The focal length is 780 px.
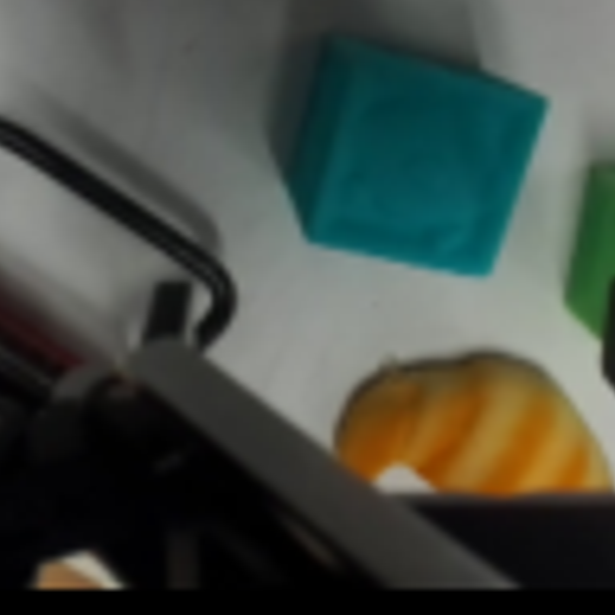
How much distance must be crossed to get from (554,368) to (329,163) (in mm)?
143

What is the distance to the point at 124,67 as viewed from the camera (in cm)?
24.2

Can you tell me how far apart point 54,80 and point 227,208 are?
0.237 feet

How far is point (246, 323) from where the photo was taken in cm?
28.5

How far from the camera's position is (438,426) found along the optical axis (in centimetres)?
28.8

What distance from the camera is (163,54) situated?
0.242 metres

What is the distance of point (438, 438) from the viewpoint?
29.0 cm

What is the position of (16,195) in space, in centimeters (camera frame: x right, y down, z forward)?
(-9.9, -3.8, 25.4)

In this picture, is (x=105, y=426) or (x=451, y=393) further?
(x=451, y=393)

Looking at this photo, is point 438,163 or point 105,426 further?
point 438,163

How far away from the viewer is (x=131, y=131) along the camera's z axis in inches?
9.87

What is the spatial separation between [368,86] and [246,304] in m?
0.103

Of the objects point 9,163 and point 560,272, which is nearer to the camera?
point 9,163

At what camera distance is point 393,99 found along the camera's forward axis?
8.23 inches

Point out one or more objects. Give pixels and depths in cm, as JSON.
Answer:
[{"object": "orange pastry-shaped toy", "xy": [458, 426], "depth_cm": 28.8}, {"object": "teal cube", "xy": [413, 150], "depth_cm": 21.6}]

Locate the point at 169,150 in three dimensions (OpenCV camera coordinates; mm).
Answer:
(-47, -53, 255)

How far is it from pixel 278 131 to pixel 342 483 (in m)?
0.190

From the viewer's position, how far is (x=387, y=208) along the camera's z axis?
22.1 cm
